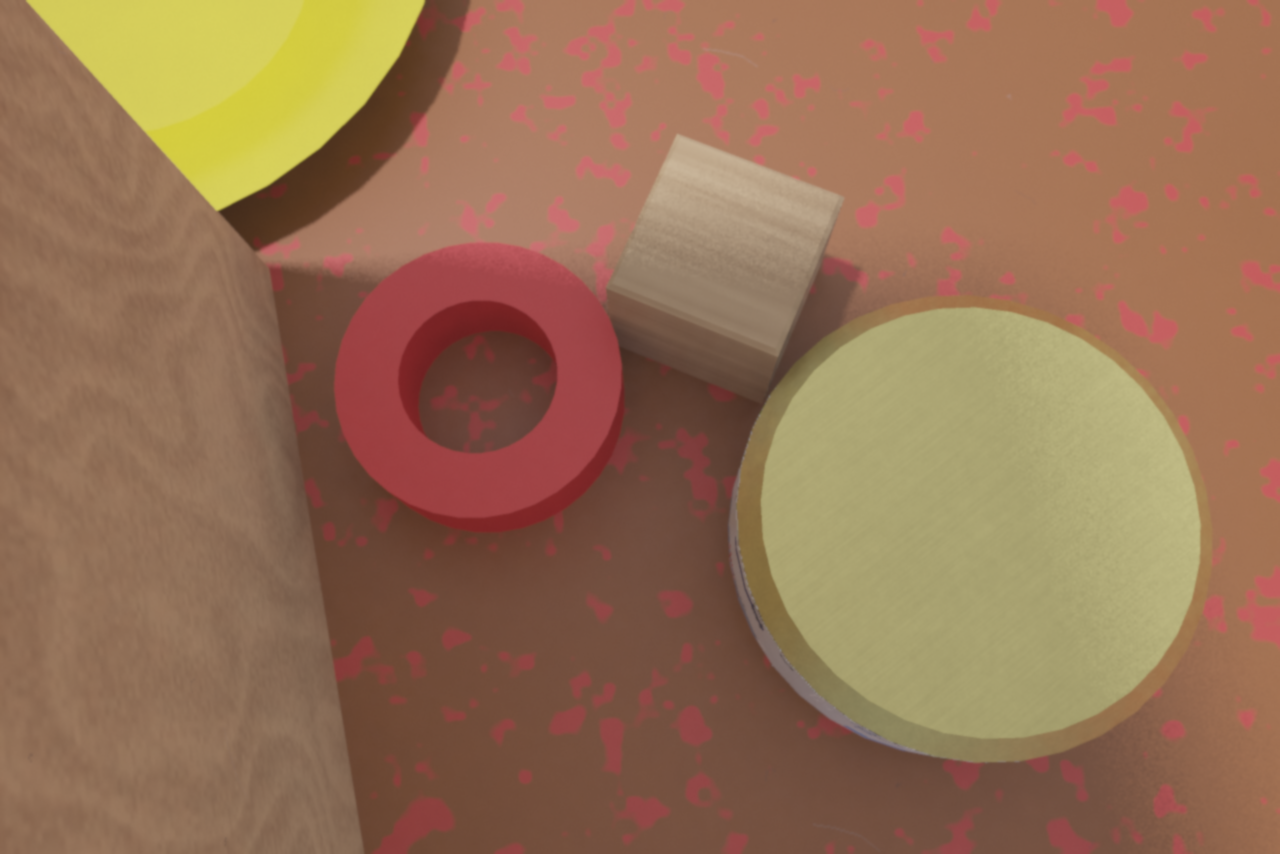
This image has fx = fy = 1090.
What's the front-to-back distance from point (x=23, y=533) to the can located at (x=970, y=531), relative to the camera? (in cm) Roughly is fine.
7 cm

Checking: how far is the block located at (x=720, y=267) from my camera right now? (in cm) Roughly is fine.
20 cm

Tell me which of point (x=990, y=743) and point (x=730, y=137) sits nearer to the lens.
point (x=990, y=743)

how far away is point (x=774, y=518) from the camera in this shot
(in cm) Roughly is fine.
19 cm

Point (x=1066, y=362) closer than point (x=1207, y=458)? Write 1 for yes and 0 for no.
1

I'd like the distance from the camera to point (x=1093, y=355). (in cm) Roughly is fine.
20 cm

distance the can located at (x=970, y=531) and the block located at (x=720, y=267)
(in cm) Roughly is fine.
7 cm

